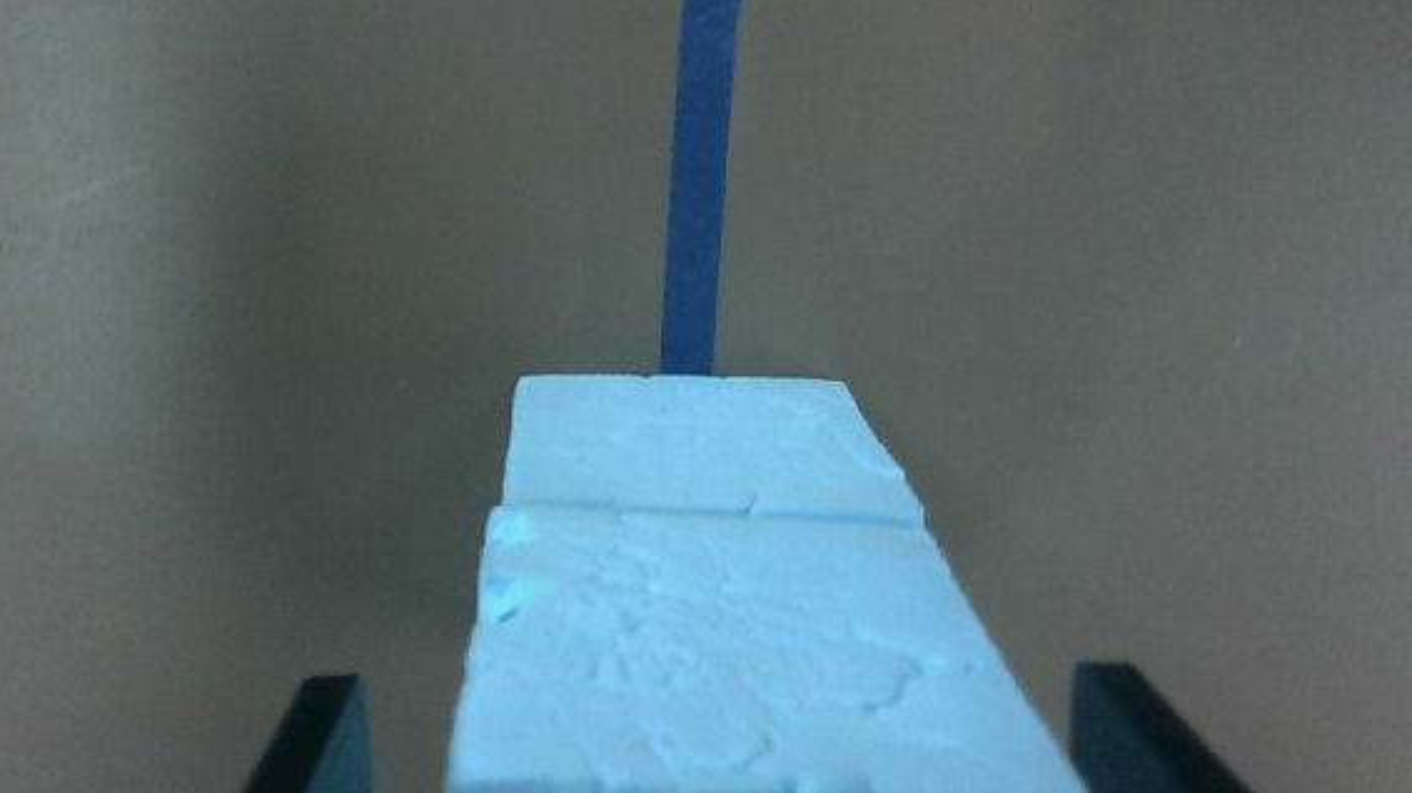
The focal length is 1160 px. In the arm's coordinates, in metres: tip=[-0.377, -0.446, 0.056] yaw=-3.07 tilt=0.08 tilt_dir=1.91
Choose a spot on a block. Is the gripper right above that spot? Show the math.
Block: pixel (709, 445)
Going straight down, the gripper lands at: (679, 516)
Error right in the image ≈ 0.003 m
Error up in the image ≈ 0.027 m
Image right, in the arm's axes = (cos(yaw), sin(yaw)) = (cos(-3.07), sin(-3.07)) = (-0.997, -0.072)
Image up, in the arm's axes = (-sin(yaw), cos(yaw)) = (0.072, -0.997)
Move = error right × image right + error up × image up = 0.003 × (-0.997, -0.072) + 0.027 × (0.072, -0.997) = (-0.001, -0.027) m
Goal = tip + move = (-0.377, -0.446) + (-0.001, -0.027) = (-0.378, -0.473) m
Distance to move = √((-0.001)² + (-0.027)²) = 0.027 m
Lined up (within 0.02 m)? 0.027 ≥ 0.02, so no
